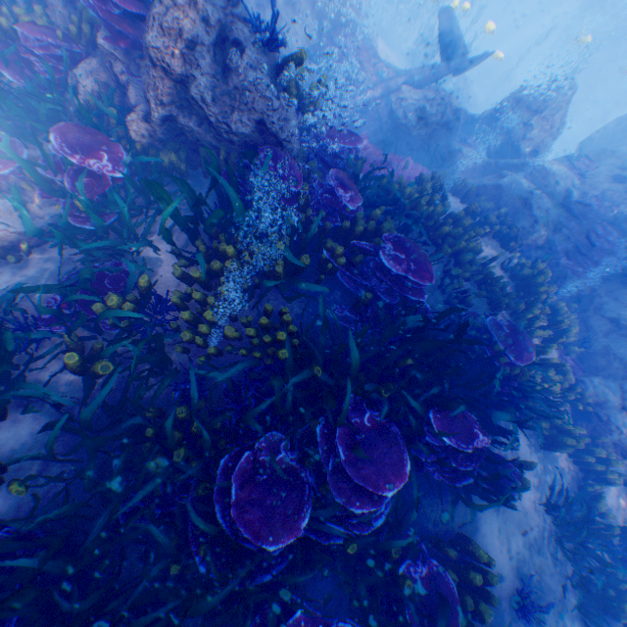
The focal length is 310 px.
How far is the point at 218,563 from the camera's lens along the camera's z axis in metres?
3.52

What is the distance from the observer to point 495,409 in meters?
5.11

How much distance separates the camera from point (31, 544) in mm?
3119

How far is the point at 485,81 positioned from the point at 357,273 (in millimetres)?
46470

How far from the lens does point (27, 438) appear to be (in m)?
3.60

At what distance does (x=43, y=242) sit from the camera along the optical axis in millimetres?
4695

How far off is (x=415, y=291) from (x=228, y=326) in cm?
292

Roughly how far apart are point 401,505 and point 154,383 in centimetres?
388

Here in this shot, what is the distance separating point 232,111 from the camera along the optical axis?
4.77 metres

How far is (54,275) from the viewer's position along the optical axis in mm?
4590

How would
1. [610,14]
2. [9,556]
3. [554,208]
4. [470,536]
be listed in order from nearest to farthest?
[9,556] → [470,536] → [554,208] → [610,14]

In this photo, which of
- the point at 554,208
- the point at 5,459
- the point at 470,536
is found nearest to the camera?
the point at 5,459

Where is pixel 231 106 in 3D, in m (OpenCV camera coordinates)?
(-1.24, -3.14, 4.76)

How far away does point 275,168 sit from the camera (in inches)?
184

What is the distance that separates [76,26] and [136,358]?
627cm

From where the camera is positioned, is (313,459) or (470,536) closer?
(313,459)

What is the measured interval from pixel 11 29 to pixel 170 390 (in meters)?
6.84

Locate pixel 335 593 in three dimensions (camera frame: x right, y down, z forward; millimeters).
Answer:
(284, 3600, 4035)

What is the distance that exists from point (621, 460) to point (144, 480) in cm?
1051

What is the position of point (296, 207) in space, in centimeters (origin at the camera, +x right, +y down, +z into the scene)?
(-28, -177, 521)

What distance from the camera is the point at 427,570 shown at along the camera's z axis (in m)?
4.15

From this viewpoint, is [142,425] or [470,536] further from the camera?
[470,536]

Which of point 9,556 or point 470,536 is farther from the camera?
point 470,536
